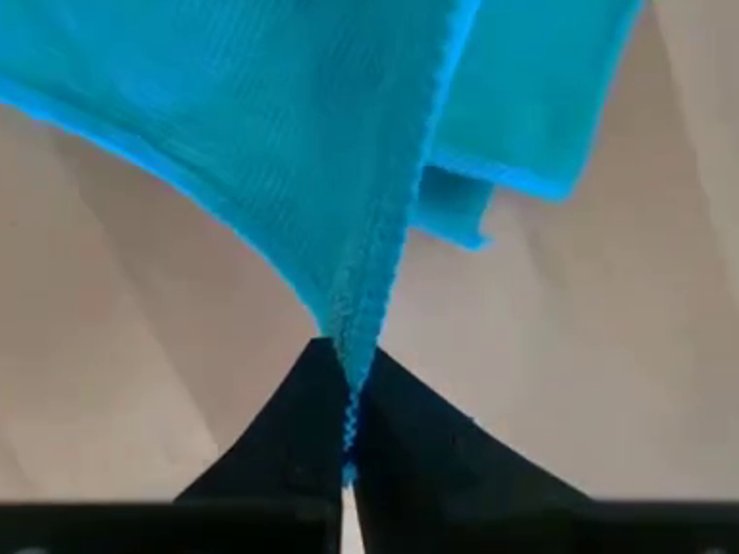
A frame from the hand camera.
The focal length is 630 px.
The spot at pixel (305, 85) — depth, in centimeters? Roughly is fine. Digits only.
13
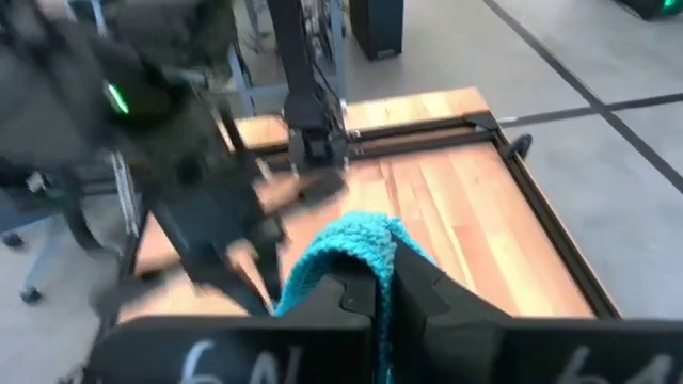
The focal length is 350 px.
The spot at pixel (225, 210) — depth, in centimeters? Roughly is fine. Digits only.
24
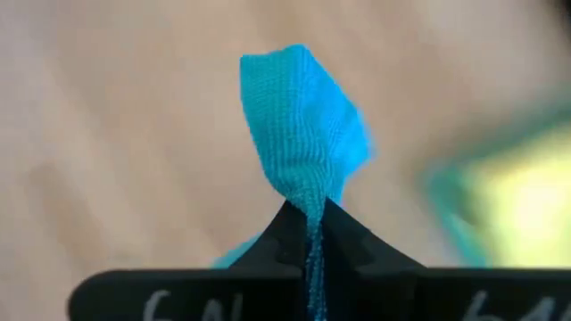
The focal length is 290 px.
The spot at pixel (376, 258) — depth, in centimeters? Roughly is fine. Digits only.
6
